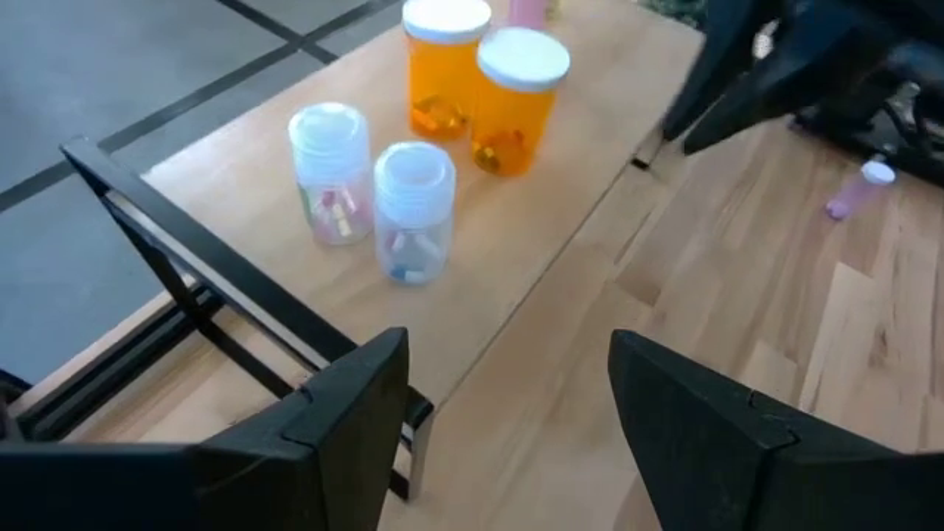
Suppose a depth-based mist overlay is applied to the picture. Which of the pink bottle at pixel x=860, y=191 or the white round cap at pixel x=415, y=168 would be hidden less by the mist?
the white round cap
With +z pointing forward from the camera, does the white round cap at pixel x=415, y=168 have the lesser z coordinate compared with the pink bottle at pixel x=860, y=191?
yes
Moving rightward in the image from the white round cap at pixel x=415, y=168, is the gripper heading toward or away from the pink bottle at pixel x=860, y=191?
toward
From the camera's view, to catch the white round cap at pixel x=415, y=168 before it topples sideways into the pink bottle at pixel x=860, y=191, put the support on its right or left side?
right
